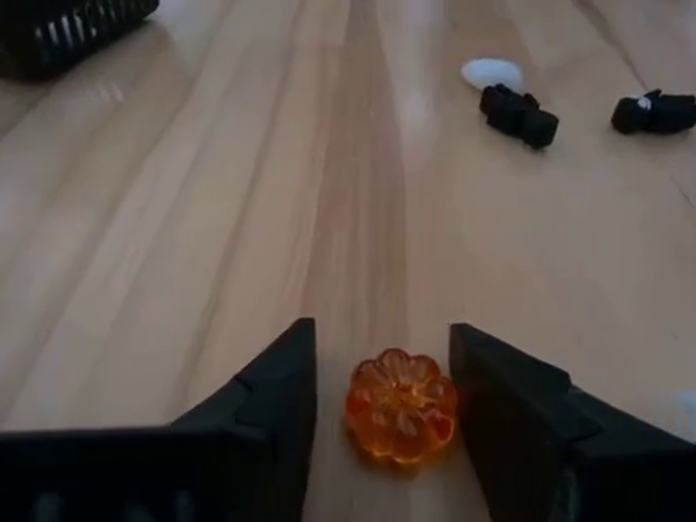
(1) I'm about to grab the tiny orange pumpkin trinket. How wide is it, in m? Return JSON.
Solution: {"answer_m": 0.021}
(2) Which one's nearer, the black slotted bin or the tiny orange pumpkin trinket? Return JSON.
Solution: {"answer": "tiny orange pumpkin trinket"}
